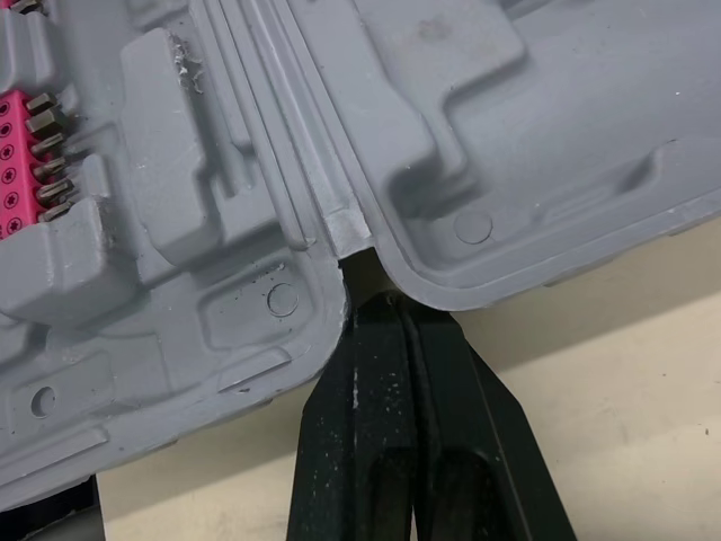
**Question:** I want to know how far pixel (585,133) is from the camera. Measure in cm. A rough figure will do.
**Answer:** 10 centimetres

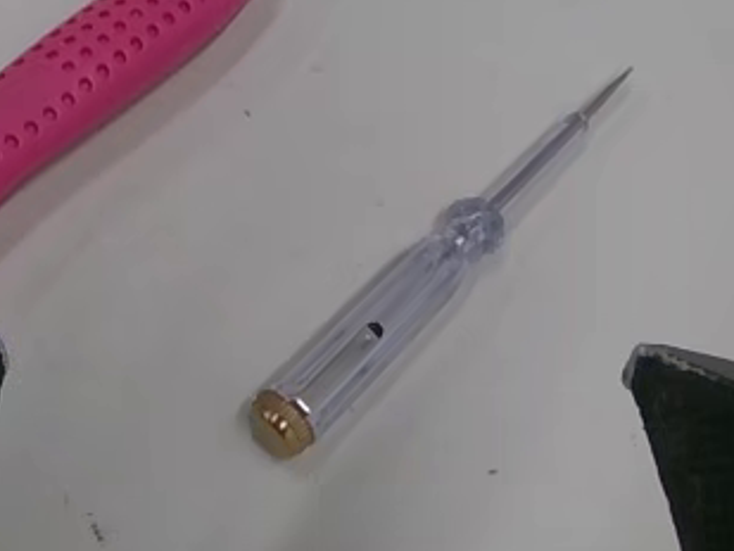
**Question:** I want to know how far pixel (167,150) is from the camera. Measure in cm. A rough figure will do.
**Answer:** 19 centimetres

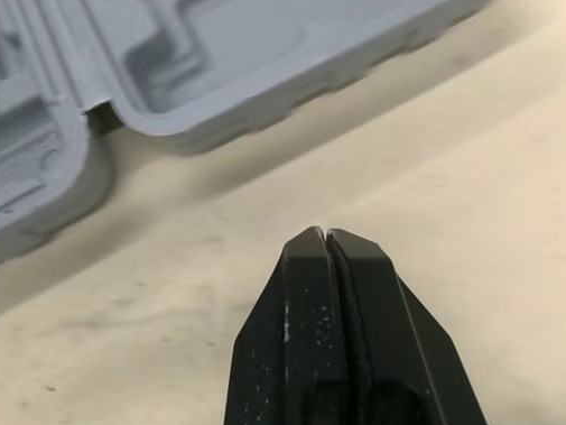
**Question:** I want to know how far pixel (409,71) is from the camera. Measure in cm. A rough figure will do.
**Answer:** 13 centimetres

